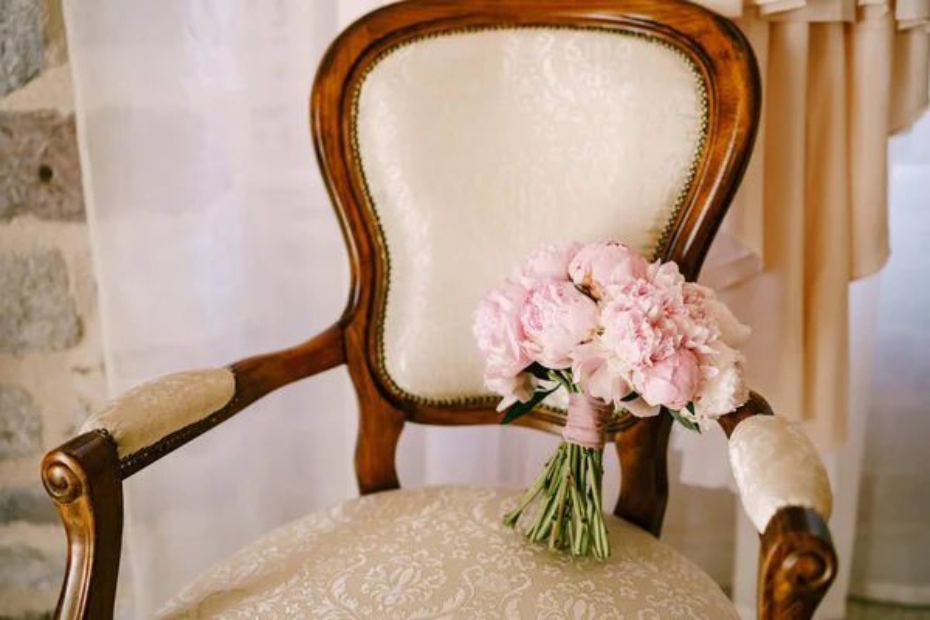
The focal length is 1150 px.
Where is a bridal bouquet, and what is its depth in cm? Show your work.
Pixel: (603, 366)
Endpoints: (535, 540), (644, 261)
Size in pixels = √((644 − 535)² + (540 − 261)²) = 300 px
Real size ≈ 28.7 cm
Depth = focal length × real size / size in pixels = 1150 × 28.7 / 300 = 110.0 cm
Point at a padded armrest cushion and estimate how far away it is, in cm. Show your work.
Pixel: (161, 408)
Endpoints: (81, 431), (234, 378)
Size in pixels = √((234 − 81)² + (431 − 378)²) = 162 px
Real size ≈ 16.2 cm
Depth = focal length × real size / size in pixels = 1150 × 16.2 / 162 = 115.0 cm
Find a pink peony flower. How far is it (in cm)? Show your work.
Pixel: (501, 330)
Endpoints: (501, 287), (502, 375)
Size in pixels = √((502 − 501)² + (375 − 287)²) = 88 px
Real size ≈ 8.7 cm
Depth = focal length × real size / size in pixels = 1150 × 8.7 / 88 = 113.7 cm
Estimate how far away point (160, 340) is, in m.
1.650
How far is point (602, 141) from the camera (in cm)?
132.9
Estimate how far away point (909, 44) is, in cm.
151.0
